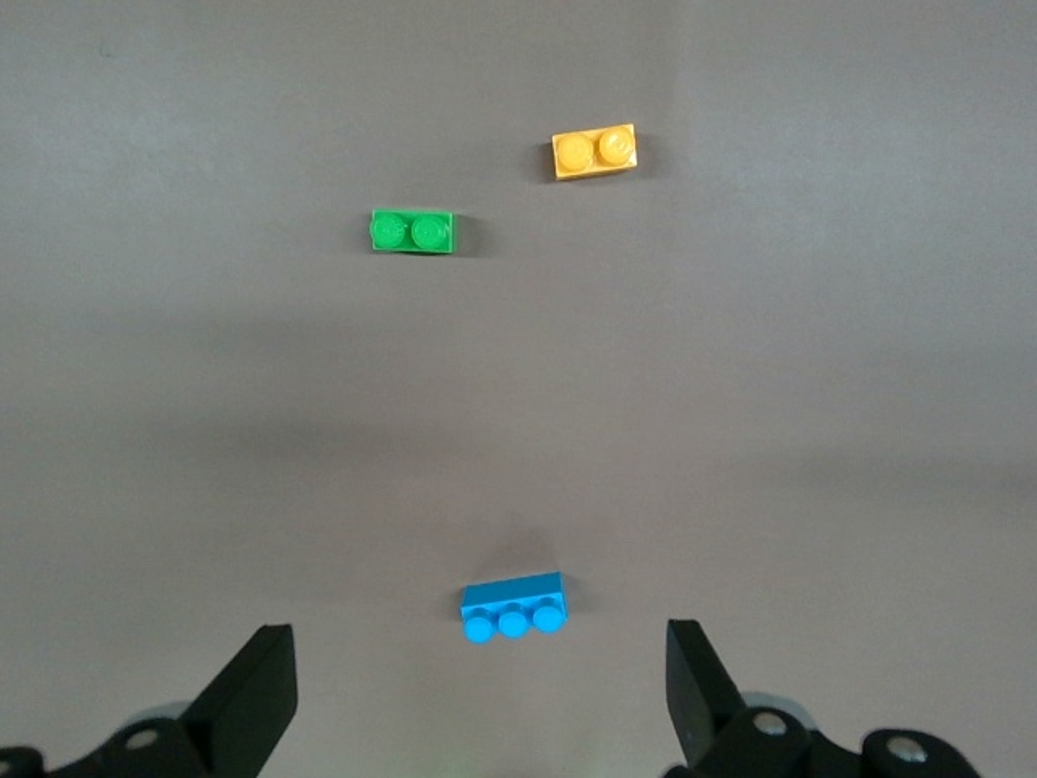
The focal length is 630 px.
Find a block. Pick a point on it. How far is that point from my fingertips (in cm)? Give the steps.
Where the fingertips would meet: at (484, 633), depth ≈ 16.4 cm
Block: at (509, 607), depth ≈ 58.4 cm
Ahead = object depth − fingertip depth = 58.4 − 16.4 = 42.0 cm
Right of the fingertips ≈ -0.3 cm
Down from the fingertips ≈ 13.4 cm
Total distance = √(ahead² + right² + down²) = √(42.0² + (-0.3)² + 13.4²) = 44.1 cm
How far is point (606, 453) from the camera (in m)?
0.580
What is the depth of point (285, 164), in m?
0.519
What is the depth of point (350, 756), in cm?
68.1
